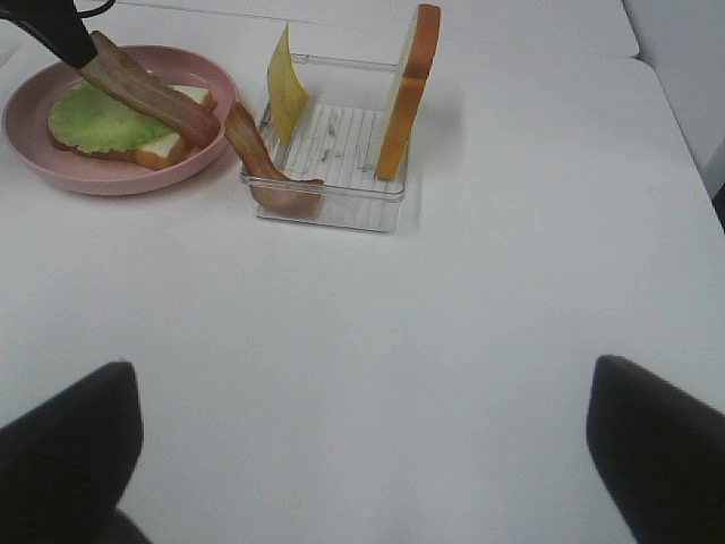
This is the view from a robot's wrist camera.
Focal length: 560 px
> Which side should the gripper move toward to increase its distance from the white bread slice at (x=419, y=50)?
left
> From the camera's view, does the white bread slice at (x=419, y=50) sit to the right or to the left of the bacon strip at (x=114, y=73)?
right
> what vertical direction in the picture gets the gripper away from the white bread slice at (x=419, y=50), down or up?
down
